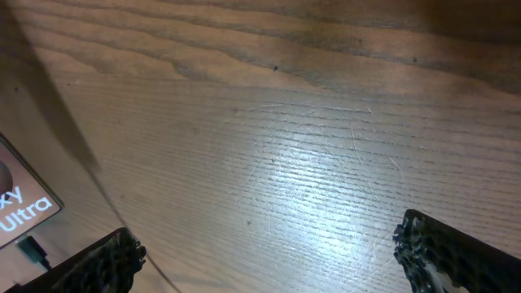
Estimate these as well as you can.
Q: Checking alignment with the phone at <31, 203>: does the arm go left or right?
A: left
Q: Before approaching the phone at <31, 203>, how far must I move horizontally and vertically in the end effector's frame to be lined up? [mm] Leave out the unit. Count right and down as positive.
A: (-192, 66)
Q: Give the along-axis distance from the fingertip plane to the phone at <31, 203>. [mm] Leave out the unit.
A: 107
